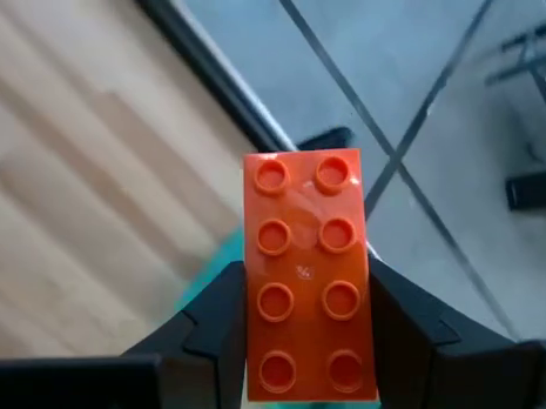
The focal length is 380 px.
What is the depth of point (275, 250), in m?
0.095
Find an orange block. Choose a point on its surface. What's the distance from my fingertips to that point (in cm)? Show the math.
Where the fingertips would meet: at (302, 276), depth ≈ 10.9 cm
Orange block: at (307, 254), depth ≈ 9.6 cm
Forward = object depth − fingertip depth = 9.6 − 10.9 = -1.3 cm
Right of the fingertips ≈ 0.0 cm
Down from the fingertips ≈ -0.8 cm
Straight-line distance = √(forward² + right² + down²) = √((-1.3)² + 0.0² + (-0.8)²) = 1.5 cm
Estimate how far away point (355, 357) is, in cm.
8.9
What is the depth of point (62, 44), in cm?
29.1
